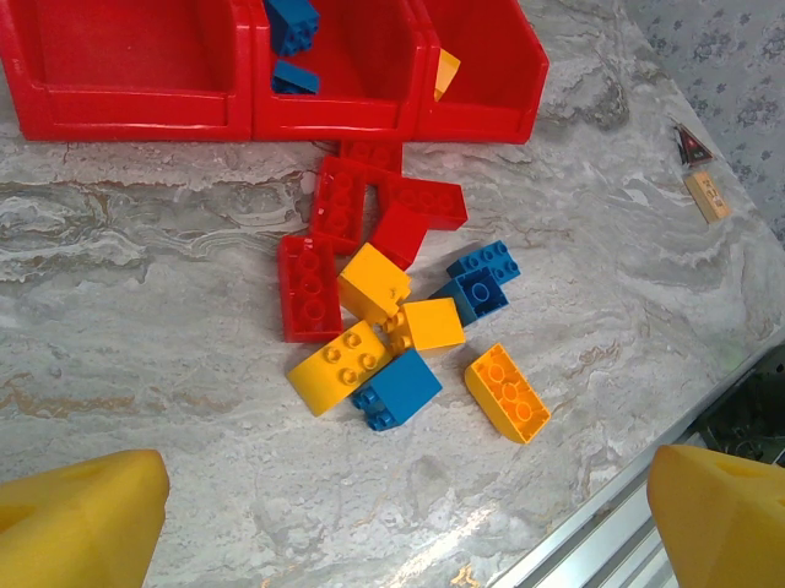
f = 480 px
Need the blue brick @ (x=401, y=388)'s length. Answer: 48 millimeters.
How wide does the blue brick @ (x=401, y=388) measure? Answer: 31 millimeters.
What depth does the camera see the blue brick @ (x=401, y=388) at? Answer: 285 millimeters.
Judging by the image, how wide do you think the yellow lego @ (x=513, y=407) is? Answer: 37 millimeters.
